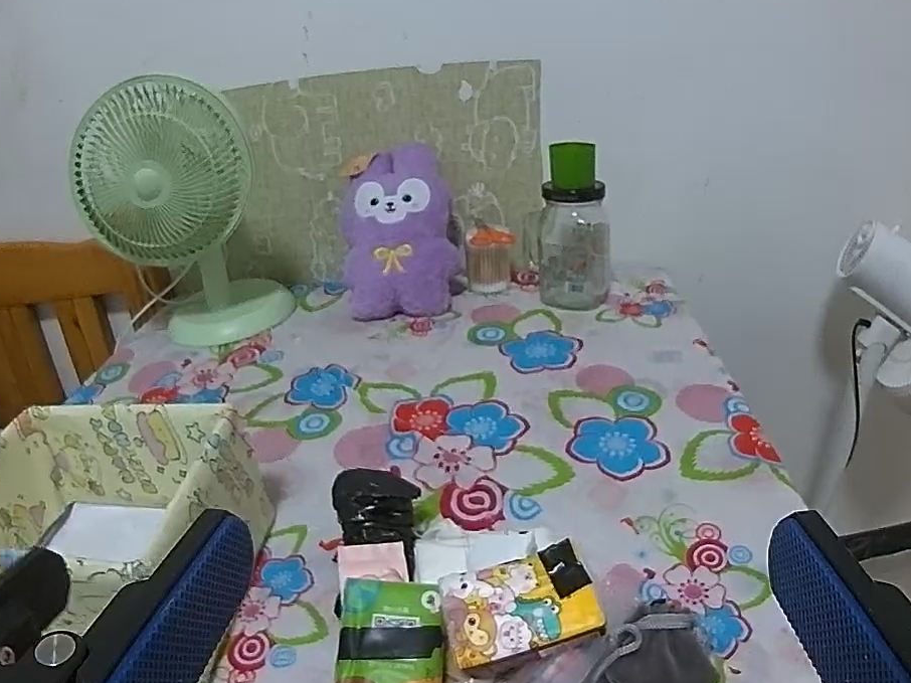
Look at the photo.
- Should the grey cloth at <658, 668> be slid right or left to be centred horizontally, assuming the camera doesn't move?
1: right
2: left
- 2
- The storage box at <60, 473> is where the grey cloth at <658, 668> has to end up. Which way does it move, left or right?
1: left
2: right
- 1
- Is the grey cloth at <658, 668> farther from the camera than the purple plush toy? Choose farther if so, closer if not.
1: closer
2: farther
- 1
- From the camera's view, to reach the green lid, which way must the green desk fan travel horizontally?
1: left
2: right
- 2
